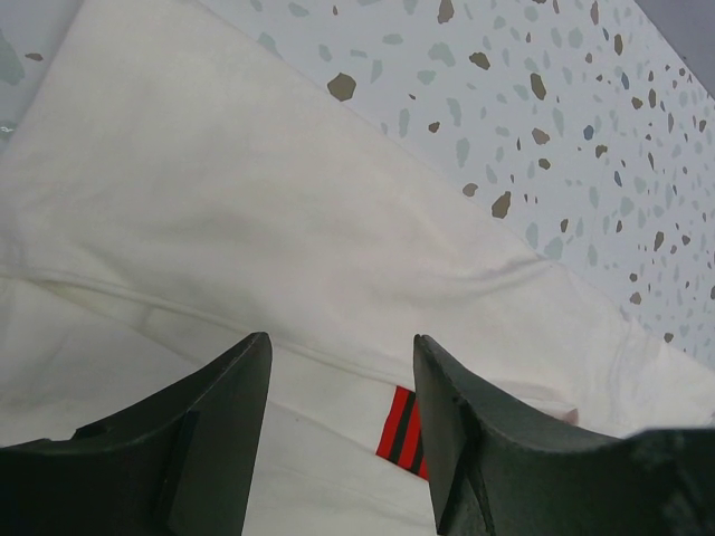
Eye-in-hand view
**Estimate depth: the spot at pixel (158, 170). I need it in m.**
0.191

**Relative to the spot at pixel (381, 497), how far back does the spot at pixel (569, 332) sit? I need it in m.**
0.095

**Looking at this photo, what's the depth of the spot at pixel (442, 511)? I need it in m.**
0.100

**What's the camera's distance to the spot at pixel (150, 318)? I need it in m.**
0.190

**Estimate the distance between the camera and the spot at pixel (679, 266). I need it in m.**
0.451

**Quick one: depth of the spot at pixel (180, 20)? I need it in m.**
0.196

